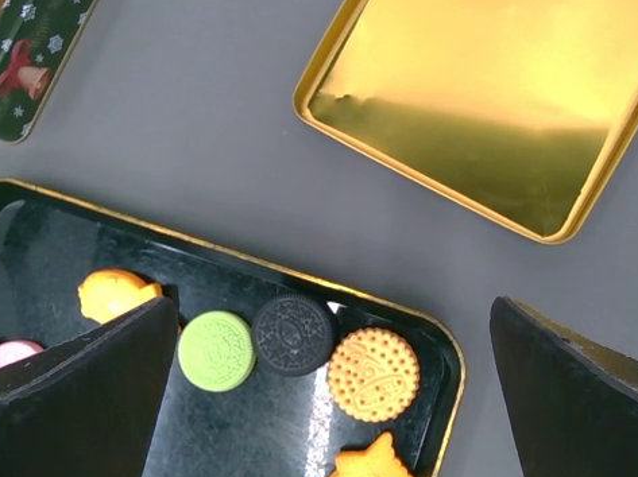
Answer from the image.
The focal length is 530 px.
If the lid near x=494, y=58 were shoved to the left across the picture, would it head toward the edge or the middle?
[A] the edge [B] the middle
[B] the middle
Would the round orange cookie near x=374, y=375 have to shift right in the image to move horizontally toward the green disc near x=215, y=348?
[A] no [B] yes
[A] no
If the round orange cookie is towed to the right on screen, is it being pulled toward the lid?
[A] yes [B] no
[A] yes
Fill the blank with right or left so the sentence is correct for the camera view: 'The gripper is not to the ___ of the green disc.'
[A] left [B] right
[A] left
